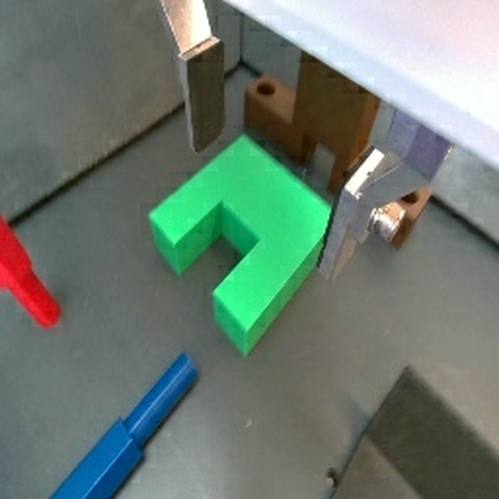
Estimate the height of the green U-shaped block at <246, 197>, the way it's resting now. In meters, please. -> 0.030 m
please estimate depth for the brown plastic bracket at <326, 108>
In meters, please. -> 0.242 m
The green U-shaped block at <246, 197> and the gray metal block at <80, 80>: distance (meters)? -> 0.172 m
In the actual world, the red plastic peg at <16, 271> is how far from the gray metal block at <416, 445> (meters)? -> 0.236 m
